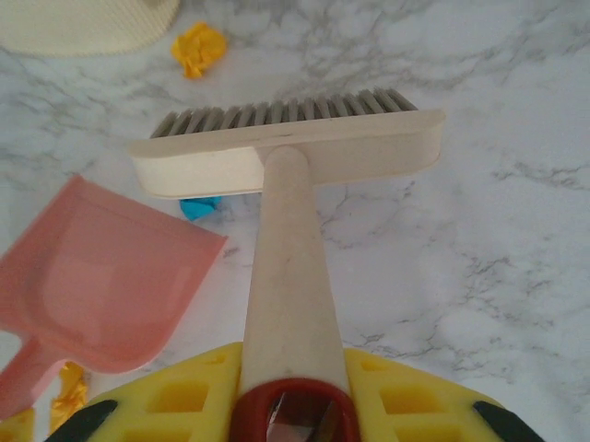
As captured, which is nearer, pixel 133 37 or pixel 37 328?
pixel 37 328

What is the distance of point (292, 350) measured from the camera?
7.6 cm

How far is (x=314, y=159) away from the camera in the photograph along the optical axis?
6.61 inches

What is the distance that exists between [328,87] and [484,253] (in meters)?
0.186

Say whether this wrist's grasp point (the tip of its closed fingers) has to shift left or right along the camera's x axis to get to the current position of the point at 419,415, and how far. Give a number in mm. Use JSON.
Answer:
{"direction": "right", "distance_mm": 20}

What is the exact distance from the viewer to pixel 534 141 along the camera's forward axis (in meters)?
0.292

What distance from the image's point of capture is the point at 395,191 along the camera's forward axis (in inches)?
11.55

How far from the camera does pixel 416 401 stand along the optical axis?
0.239ft

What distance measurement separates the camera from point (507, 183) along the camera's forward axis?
11.35 inches

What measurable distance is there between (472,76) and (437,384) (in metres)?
0.304

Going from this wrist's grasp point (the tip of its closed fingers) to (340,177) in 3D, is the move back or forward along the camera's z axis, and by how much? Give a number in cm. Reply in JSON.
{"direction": "forward", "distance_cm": 8.1}

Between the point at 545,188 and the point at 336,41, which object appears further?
the point at 336,41

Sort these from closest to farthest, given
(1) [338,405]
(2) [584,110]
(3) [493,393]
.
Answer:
1. (1) [338,405]
2. (3) [493,393]
3. (2) [584,110]

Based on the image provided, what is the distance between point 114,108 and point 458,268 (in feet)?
1.054

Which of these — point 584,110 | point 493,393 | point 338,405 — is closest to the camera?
point 338,405

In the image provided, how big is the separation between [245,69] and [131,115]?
0.356ft

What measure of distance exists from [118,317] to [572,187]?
37.6 centimetres

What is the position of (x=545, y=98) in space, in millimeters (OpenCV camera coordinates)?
(206, -103, 296)

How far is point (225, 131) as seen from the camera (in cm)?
17.3

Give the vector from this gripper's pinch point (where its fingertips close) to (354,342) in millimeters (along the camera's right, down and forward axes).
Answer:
(45, 55, 185)

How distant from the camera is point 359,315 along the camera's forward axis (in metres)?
0.281

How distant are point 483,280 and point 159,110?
30.3 cm

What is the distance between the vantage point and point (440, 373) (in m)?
0.272

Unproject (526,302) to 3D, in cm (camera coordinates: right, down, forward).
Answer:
(17.7, 6.0, 27.4)

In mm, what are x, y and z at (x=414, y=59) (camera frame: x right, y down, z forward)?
(102, -141, 308)

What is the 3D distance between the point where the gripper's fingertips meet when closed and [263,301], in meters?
0.019
